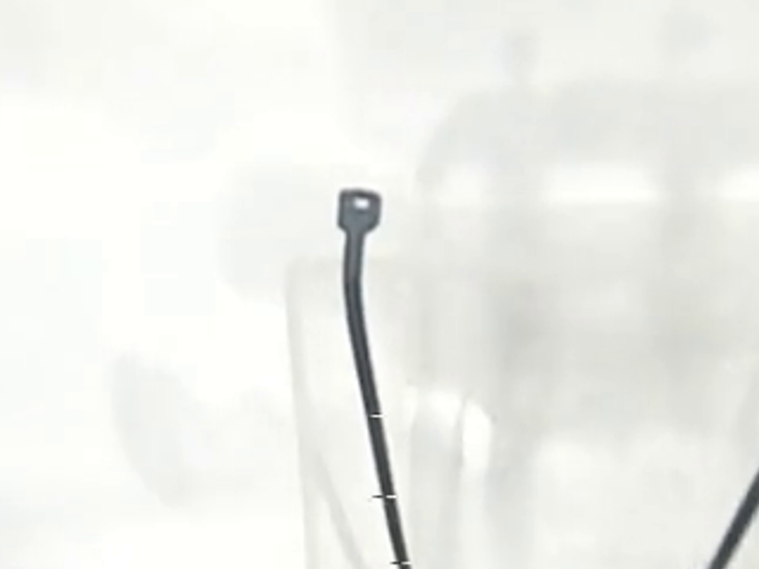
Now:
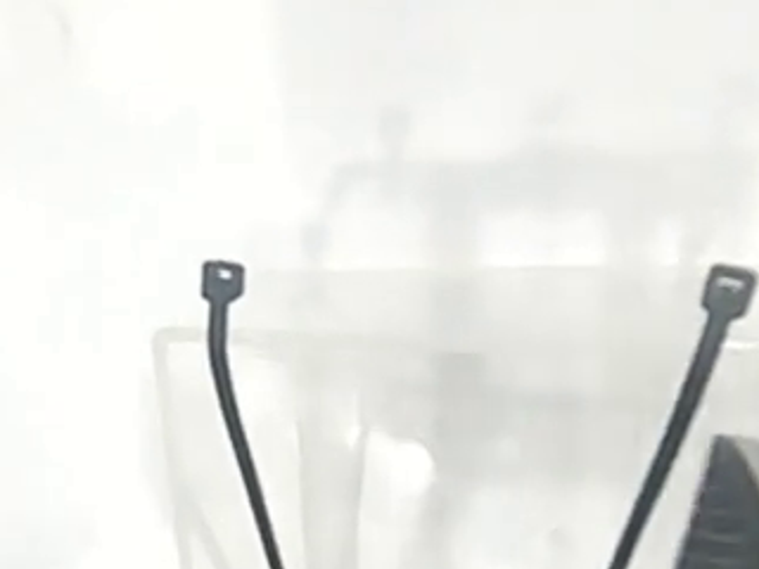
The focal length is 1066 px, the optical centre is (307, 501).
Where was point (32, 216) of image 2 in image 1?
[138, 151]
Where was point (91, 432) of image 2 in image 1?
[194, 370]
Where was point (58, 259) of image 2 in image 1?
[164, 195]
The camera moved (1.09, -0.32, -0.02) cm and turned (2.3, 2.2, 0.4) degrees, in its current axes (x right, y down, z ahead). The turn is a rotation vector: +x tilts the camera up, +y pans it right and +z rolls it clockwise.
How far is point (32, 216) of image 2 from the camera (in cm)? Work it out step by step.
In image 1: (138, 151)
Lens distortion: small
With the camera's turn undone = (138, 151) rotated by (-2.3, -2.2, -0.4) degrees = (96, 197)
Parallax in x = 96 - 32 = 64 px
Pixels from centre = 96 - 307 = -211 px
Depth = (focal length * move right - pixels from centre * move ahead) / parallax = (1066 * 1.09 - (-211) * (-0.02)) / 64 = (1161.94 - 4.22) / 64 = 1157.72 / 64 = 18.1 cm
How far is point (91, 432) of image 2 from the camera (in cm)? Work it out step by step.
In image 1: (194, 370)
Lens distortion: small
With the camera's turn undone = (194, 370) rotated by (-2.3, -2.2, -0.4) degrees = (152, 414)
Parallax in x = 152 - 91 = 61 px
Pixels from centre = 152 - 307 = -155 px
Depth = (focal length * move right - pixels from centre * move ahead) / parallax = (1066 * 1.09 - (-155) * (-0.02)) / 61 = (1161.94 - 3.1) / 61 = 1158.84 / 61 = 19.0 cm
